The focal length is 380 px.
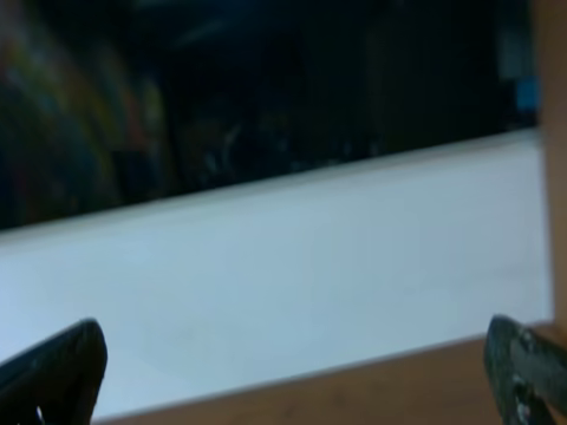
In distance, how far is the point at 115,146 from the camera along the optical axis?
0.636 meters

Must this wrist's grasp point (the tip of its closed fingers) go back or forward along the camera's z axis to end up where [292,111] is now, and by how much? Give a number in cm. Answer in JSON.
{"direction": "forward", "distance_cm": 55.2}

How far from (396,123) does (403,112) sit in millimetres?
22

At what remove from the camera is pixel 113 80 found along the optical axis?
61.6 cm

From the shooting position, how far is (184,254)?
678 millimetres

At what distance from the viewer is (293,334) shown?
72.8cm

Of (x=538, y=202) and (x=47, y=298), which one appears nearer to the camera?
(x=47, y=298)

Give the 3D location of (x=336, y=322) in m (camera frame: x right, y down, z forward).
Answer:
(0.101, 0.210, 0.730)

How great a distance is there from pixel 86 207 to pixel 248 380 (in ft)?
1.433

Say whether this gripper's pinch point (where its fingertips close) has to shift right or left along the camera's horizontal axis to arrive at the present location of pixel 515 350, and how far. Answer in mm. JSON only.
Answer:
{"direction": "right", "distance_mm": 49}

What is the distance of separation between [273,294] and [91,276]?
0.322 meters

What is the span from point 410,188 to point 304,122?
0.743ft

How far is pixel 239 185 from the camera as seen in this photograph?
66.4 centimetres

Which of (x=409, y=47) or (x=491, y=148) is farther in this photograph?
(x=491, y=148)

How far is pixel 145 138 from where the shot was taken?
637 mm

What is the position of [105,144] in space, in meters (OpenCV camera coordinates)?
(-0.293, -0.112, 0.634)

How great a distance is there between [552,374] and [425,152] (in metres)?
0.658

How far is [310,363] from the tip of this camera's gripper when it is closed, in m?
0.700

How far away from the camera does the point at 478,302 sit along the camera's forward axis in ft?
2.462

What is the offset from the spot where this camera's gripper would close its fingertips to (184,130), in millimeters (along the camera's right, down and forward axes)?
(-165, -171, 544)

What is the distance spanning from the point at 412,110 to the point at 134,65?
0.472 metres

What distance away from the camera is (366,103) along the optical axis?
655mm

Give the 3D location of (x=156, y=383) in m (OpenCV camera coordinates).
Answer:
(-0.240, 0.323, 0.725)

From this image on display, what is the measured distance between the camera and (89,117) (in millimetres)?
623
